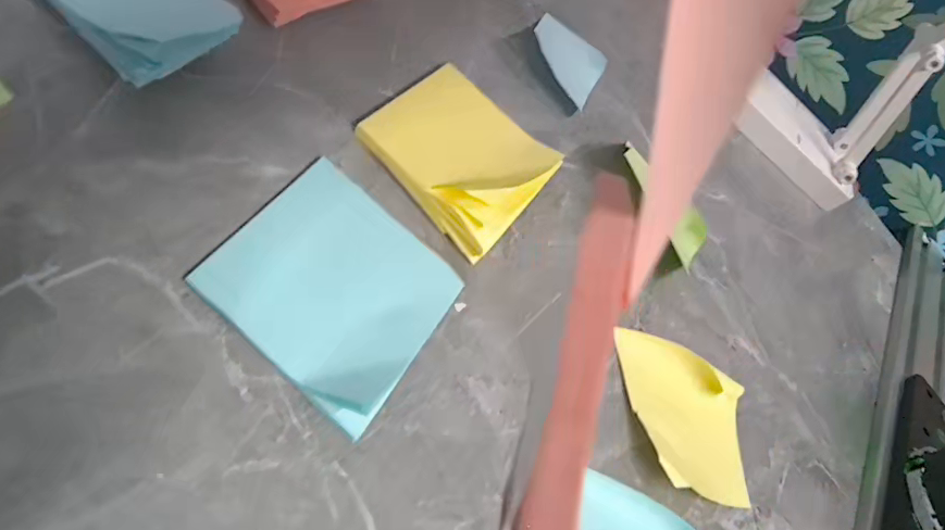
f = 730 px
Q: For this image, determine the depth of the thin yellow paper page at x=446, y=140. Answer in mm.
A: 346
Q: Set the gripper width for the thin yellow paper page at x=446, y=140: how wide is it (mm)?
A: 79
